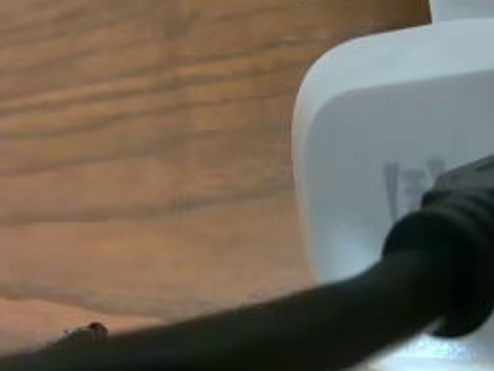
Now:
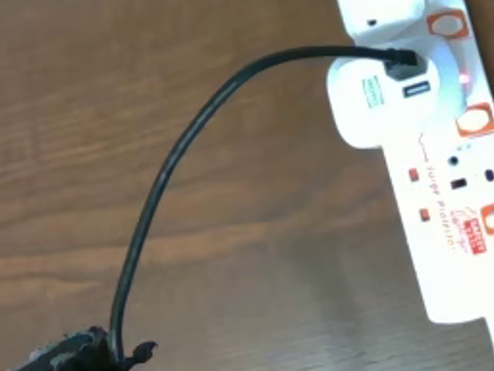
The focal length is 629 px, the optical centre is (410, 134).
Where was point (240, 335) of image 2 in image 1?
out of view
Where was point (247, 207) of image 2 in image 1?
[195, 297]
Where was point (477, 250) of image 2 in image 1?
out of view
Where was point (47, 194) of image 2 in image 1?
out of view
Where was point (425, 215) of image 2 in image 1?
out of view
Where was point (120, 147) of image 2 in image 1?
out of view
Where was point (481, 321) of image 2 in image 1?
out of view
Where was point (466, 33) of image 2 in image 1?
out of view
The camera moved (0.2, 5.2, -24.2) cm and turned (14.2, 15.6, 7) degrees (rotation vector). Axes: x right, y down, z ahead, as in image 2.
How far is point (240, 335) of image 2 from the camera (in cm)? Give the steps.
Match in image 1: out of view, so can't triangulate
Estimated depth ~ 37.7 cm
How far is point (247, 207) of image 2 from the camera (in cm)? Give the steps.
Match in image 1: (195, 297)
Lens distortion: small
With the camera's turn undone = (195, 297) rotated by (-14.2, -15.6, -7) degrees = (-24, 568)
Disparity in y = 568 - 207 = 361 px
Pixels from centre = 568 - 134 = 434 px
Depth = (focal length * move down - pixels from centre * move ahead) / disparity = (629 * 5.2 - 434 * (-24.2)) / 361 = (3270.8 - (-10502.8)) / 361 = 13773.6 / 361 = 38.2 cm
